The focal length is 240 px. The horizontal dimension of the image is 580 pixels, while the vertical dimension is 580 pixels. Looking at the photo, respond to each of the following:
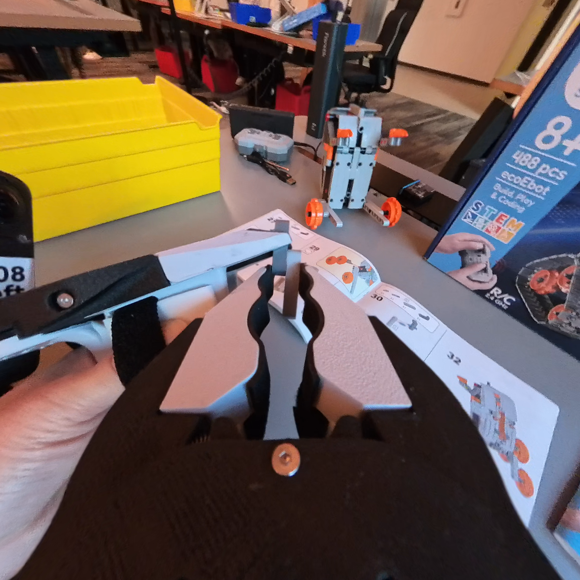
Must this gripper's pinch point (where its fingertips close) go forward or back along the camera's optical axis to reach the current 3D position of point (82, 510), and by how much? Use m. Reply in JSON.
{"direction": "back", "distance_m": 0.107}

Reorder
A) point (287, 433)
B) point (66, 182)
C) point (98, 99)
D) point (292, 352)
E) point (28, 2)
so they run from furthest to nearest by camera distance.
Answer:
point (28, 2) > point (98, 99) > point (66, 182) > point (292, 352) > point (287, 433)

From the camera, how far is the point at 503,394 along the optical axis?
212mm

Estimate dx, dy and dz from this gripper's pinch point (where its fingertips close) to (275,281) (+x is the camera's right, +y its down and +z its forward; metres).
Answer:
(-0.014, 0.004, 0.107)

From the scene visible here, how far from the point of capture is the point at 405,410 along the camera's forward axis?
0.208ft

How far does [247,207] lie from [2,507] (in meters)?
0.34

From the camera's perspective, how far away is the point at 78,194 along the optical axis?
271 millimetres

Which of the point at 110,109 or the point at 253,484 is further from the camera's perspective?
the point at 110,109

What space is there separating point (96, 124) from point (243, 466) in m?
0.54

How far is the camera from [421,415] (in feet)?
0.20

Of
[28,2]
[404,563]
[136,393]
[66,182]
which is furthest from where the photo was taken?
[28,2]

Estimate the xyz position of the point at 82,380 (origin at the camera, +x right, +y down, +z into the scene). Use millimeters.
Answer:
(-87, 38, 102)

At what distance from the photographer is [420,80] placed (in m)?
4.73

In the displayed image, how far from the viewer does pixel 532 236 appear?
22.4 centimetres

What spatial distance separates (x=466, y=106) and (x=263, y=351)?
18.054 feet

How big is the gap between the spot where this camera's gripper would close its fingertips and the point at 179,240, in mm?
210

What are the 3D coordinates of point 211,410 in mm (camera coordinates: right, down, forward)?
(-21, 31, 63)

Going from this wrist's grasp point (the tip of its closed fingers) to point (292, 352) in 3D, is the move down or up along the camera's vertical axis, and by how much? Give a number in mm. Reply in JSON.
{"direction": "down", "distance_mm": 71}

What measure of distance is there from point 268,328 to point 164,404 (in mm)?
172

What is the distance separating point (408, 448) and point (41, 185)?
14.44 inches

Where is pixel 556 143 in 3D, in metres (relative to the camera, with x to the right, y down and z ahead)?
(0.207, -0.114, 0.189)

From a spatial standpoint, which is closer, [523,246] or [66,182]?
[523,246]

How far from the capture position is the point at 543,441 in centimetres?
19.1

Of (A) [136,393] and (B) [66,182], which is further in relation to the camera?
(B) [66,182]

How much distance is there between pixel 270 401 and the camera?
194 mm

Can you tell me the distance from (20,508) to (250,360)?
10.5 cm

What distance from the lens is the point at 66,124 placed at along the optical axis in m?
0.37
